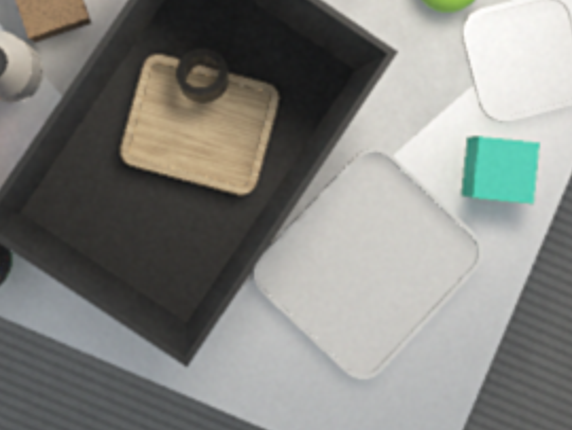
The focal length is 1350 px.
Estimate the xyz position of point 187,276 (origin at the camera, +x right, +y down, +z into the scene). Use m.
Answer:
(-0.093, 0.058, 1.278)

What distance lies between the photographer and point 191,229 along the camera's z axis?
1.276 meters

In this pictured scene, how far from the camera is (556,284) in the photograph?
2013mm

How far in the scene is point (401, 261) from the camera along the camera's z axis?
4.235 ft

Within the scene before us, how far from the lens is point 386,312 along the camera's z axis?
129.2 cm

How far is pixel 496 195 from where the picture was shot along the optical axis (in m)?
1.240

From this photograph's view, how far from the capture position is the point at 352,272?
50.71 inches

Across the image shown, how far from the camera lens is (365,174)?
1.285 m

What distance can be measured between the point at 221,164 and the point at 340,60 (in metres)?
0.150

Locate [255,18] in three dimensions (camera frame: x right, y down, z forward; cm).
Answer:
(-2.9, -18.7, 127.1)

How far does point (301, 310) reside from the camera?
128.6cm

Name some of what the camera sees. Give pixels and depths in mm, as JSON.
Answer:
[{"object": "bottle", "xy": [3, 66], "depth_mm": 1108}]
